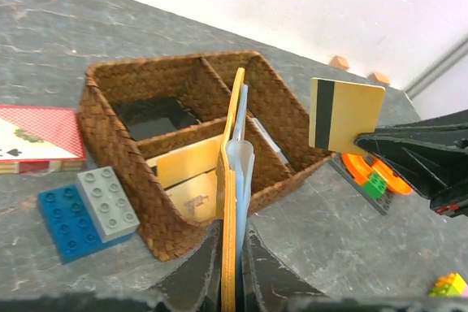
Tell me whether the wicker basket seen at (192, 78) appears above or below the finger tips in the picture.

above

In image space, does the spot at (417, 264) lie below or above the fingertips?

below

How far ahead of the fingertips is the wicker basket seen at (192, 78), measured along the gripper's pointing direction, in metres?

0.305 metres

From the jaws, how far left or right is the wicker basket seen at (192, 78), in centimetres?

left by 5.3 centimetres

